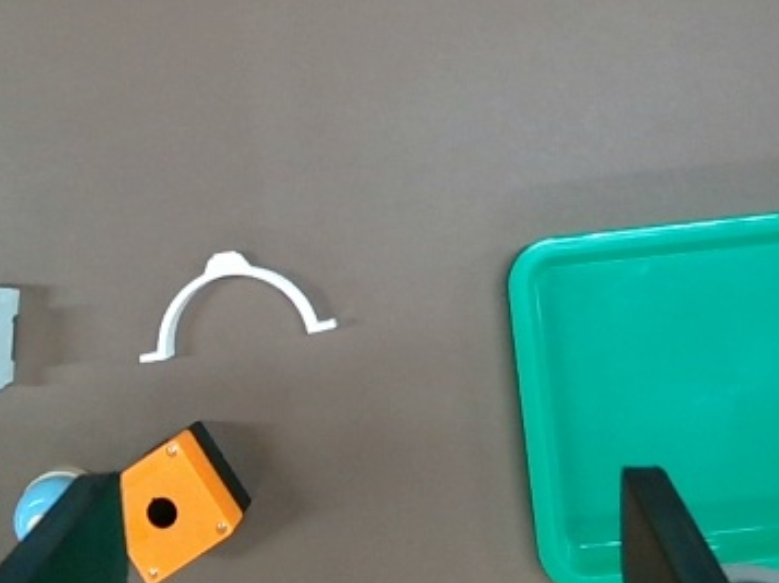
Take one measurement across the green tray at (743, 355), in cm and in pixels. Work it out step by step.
True size: about 25.7 cm
Endpoints: (729, 220), (767, 565)
Apparent size = sqrt((767 - 729)^2 + (565 - 220)^2) = 347 px
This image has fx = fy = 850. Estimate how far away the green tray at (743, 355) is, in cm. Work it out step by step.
Depth = focal length * true size / apparent size = 850 * 25.7 / 347 = 63.0 cm
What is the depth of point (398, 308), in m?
0.658
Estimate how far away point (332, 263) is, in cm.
66.0
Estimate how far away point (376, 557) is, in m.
0.648
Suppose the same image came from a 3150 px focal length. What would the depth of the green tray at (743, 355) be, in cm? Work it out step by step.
Depth = focal length * true size / apparent size = 3150 * 25.7 / 347 = 233.3 cm
